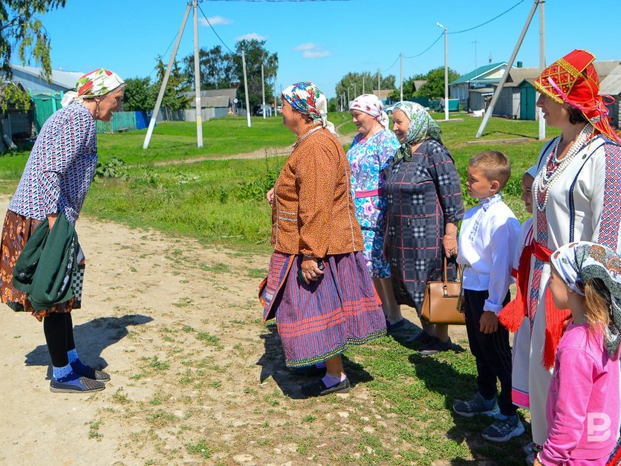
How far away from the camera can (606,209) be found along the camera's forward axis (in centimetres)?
263

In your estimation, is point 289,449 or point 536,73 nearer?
point 289,449

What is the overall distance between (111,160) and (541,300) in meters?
14.8

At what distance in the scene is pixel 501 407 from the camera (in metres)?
3.62

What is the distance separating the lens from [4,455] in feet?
10.8

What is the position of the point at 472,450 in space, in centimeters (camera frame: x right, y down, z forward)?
(84, 112, 347)

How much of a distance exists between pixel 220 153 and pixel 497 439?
23.8m

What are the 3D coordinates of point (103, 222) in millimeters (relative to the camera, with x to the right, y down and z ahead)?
(-3051, -153, 9813)

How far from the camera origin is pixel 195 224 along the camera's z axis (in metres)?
9.90

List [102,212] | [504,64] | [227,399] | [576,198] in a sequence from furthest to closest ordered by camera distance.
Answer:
[504,64] > [102,212] > [227,399] > [576,198]

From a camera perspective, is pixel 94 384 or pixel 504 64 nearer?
pixel 94 384

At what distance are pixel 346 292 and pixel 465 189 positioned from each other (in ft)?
27.9

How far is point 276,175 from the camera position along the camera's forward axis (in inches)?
519

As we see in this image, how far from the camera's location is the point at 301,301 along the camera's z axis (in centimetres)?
390

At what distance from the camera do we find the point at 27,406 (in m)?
3.78

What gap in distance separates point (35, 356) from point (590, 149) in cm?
368

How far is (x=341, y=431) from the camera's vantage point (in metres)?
3.63

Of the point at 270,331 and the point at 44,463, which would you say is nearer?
the point at 44,463

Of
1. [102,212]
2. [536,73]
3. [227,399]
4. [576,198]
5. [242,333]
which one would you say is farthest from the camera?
[536,73]

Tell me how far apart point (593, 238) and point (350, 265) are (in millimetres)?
1599

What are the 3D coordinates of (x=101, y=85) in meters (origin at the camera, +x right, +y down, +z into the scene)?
(-1.22, -0.86, 3.87)

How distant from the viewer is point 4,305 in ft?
18.1

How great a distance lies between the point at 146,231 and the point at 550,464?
25.5ft
